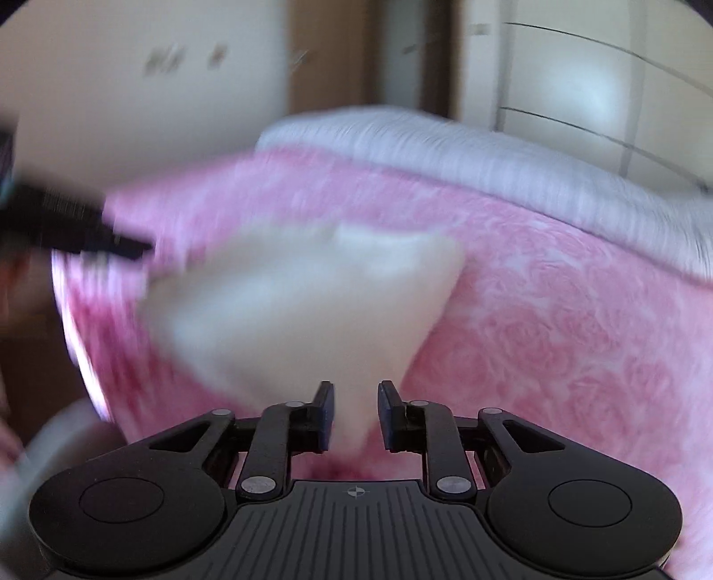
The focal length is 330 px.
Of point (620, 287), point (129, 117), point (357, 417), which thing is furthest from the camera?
point (129, 117)

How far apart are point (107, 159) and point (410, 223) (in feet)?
4.79

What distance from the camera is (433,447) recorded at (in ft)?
0.24

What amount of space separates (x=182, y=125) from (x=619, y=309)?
5.891 ft

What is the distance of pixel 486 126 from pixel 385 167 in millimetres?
1440

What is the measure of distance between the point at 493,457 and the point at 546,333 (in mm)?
291

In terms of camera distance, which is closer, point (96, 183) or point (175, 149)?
point (96, 183)

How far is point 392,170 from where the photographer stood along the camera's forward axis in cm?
86.7

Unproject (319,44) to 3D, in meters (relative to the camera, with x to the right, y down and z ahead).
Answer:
(-0.209, -1.714, 1.597)

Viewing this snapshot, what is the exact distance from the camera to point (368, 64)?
1981 millimetres

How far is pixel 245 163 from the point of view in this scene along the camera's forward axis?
0.91 m

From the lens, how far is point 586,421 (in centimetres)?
21.2

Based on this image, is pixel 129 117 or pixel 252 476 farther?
pixel 129 117

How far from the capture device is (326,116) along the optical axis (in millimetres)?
1064

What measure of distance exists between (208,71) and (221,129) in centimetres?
34.8

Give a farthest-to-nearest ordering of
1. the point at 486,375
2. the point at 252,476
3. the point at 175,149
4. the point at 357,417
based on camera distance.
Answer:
1. the point at 175,149
2. the point at 486,375
3. the point at 357,417
4. the point at 252,476

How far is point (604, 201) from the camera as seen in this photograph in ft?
1.79

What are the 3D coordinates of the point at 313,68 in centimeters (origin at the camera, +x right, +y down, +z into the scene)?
(-24.4, -155.0, 167.7)

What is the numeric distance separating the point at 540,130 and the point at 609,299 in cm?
183.5

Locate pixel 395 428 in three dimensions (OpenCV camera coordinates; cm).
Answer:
(1.3, 3.5, 9.5)

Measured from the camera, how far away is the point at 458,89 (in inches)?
69.97

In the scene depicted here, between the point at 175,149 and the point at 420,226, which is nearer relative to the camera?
the point at 420,226

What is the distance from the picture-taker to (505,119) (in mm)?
1711
